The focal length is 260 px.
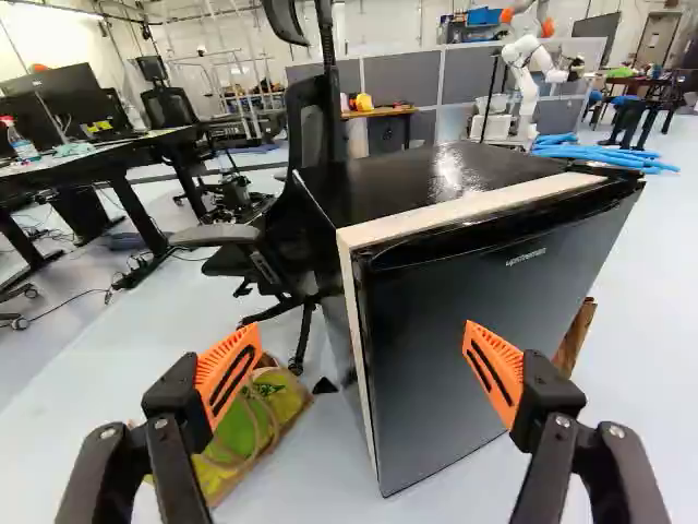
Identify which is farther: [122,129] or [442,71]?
[442,71]

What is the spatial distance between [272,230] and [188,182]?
1849 mm

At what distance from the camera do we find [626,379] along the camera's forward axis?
3.010 ft

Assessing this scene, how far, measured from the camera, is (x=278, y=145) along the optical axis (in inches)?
213.93

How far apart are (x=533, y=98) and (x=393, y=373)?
2.82m

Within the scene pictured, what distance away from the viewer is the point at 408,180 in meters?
0.44

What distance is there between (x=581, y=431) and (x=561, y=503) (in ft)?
0.13

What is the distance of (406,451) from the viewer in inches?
22.60

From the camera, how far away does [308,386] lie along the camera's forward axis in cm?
101.2

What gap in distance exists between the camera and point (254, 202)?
2328 millimetres

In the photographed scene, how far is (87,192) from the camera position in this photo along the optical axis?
7.947 ft

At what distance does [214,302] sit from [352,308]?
1415 millimetres

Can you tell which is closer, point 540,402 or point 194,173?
point 540,402

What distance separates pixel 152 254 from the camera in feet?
6.04

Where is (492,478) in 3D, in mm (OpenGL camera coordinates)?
(379, -586, -731)

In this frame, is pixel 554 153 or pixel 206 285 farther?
pixel 554 153

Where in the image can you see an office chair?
(295,207)

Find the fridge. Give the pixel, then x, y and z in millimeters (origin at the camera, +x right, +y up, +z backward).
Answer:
(436, 377), at (129, -173, -435)

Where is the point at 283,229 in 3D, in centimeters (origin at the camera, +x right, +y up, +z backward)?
(-22.0, 12.6, -74.2)
